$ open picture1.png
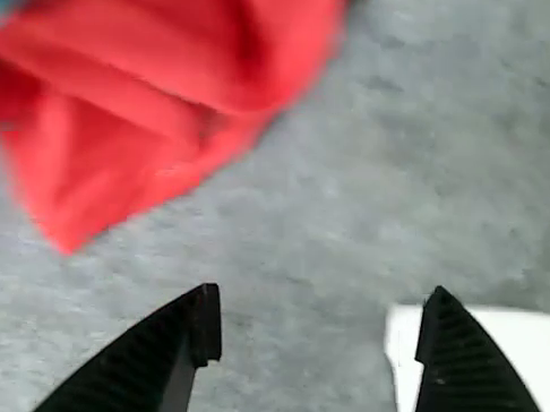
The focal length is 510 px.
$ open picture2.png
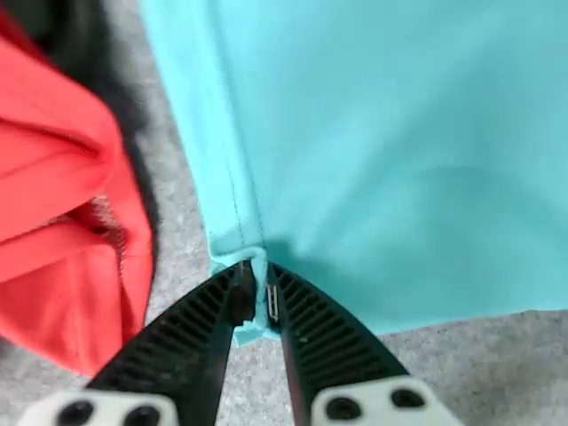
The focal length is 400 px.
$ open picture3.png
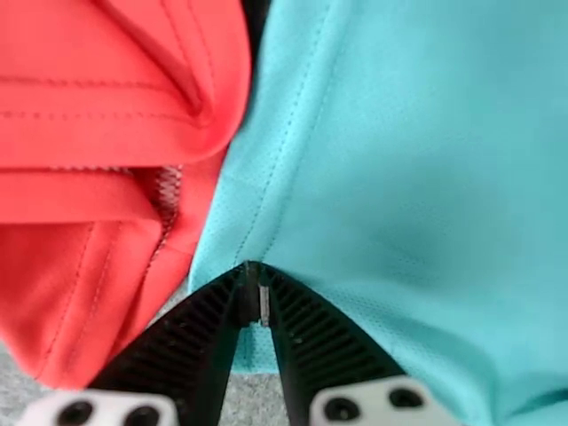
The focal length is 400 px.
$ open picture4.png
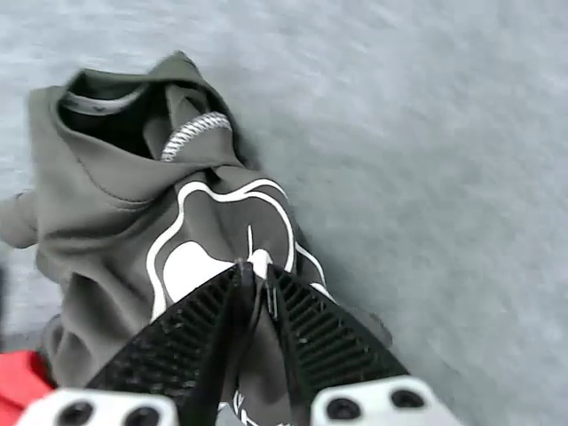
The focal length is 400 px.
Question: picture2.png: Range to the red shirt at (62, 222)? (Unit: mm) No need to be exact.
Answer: 125 mm

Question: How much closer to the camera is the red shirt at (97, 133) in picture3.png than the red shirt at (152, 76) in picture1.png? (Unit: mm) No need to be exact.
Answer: 72 mm

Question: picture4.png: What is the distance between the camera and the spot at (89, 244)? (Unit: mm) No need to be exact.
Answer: 167 mm

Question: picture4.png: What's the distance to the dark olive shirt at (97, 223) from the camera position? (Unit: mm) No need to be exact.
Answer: 163 mm

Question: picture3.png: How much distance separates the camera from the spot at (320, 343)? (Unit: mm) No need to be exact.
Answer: 92 mm

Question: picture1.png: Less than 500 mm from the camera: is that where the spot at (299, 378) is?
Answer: yes

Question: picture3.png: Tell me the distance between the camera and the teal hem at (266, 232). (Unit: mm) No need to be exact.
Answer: 117 mm

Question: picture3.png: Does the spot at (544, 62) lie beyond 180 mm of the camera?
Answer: no

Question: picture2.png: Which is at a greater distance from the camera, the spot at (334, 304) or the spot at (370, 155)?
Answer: the spot at (370, 155)

